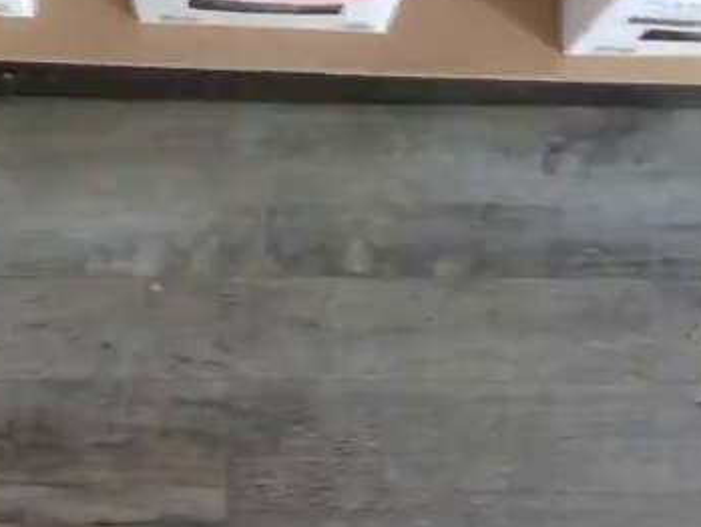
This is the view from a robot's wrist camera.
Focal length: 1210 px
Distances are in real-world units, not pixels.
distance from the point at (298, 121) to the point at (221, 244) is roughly 0.08 meters
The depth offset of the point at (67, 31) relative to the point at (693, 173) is -0.09 meters.
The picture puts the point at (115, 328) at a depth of 0.62 meters.
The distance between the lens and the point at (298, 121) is 0.65 meters.
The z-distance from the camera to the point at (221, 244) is 0.64 meters.
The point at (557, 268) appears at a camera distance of 0.65 meters.
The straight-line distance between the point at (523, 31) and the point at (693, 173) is 0.14 meters.
